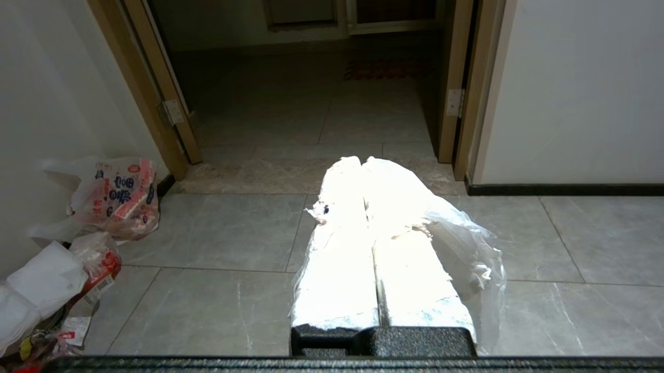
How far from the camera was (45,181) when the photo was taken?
3.434 feet

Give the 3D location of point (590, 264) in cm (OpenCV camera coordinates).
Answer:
(70.1, 20.5, 89.9)

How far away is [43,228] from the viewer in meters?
1.026

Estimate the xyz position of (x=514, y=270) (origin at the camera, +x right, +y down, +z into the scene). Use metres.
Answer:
(0.499, 0.223, 0.912)

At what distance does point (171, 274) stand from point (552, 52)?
4.080 feet

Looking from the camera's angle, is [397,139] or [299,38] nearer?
[397,139]

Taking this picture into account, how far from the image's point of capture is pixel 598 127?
970 mm

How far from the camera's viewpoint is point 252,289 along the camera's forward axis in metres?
0.946

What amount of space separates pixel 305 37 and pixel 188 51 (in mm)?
1033

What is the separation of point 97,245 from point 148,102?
538mm

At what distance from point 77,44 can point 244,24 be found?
1.902m

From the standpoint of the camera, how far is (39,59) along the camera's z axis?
1.020 metres

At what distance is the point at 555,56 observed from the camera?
869 mm

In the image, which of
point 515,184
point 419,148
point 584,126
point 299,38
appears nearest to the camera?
point 584,126

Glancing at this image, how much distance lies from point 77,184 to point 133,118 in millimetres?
288

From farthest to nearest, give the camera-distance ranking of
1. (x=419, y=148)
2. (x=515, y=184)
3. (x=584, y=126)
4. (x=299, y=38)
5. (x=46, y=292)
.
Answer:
(x=299, y=38), (x=419, y=148), (x=515, y=184), (x=584, y=126), (x=46, y=292)

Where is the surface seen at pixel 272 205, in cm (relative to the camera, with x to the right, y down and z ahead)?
(-22.1, 6.2, 122.8)

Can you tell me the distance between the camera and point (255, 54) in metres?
2.807

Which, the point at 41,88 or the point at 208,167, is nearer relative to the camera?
the point at 41,88

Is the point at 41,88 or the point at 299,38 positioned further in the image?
the point at 299,38

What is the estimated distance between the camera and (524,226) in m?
1.030

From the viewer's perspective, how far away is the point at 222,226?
1.166 m

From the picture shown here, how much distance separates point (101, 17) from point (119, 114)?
0.302m
